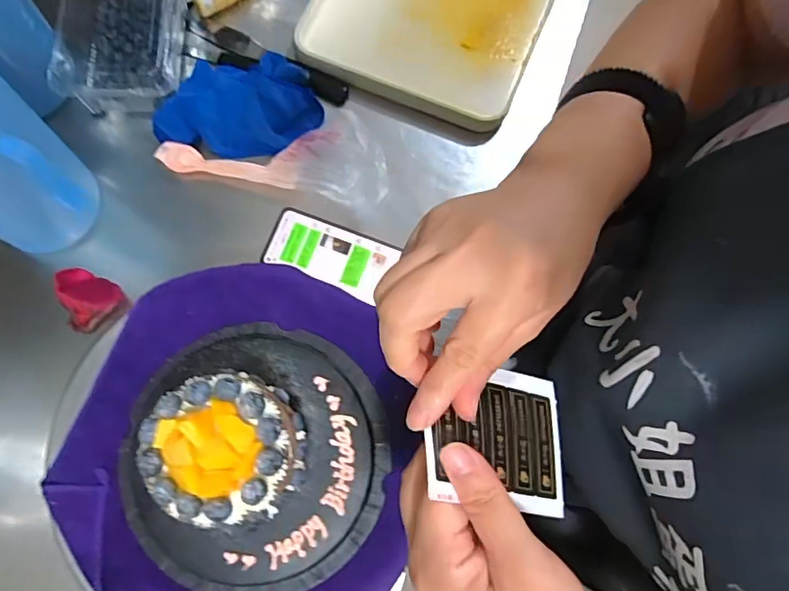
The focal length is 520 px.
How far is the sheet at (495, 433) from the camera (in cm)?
25.1
